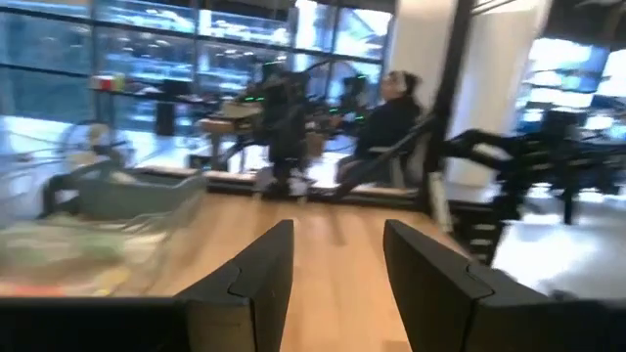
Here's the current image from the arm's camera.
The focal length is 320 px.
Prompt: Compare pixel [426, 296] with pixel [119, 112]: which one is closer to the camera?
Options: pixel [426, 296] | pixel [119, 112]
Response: pixel [426, 296]

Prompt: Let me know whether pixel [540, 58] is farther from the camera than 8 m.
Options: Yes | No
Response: No

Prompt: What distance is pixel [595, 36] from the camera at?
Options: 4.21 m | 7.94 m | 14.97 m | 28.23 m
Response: 4.21 m

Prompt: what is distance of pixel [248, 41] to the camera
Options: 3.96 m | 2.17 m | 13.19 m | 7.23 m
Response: 3.96 m

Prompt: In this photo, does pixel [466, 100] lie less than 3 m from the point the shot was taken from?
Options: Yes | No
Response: No

